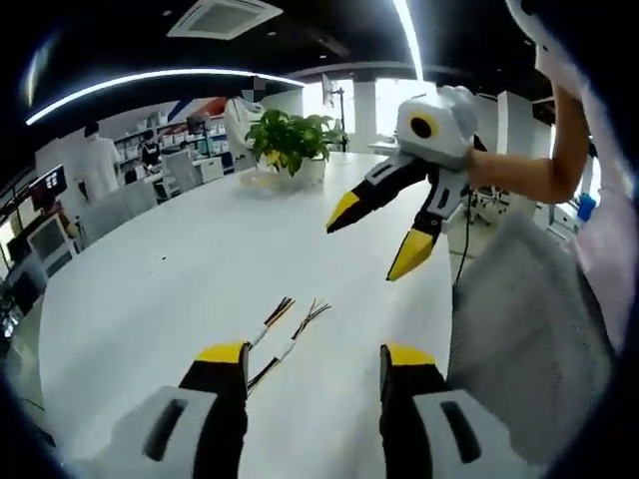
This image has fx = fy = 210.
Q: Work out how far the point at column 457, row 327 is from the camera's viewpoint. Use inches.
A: 9.7
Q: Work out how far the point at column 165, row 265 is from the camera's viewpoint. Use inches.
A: 15.2
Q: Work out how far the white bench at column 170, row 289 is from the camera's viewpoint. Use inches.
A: 12.6
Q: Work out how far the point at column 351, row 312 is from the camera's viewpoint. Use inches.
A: 11.2
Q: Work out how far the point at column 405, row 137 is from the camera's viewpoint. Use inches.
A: 7.0
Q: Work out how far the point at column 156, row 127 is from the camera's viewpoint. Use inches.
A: 137.5
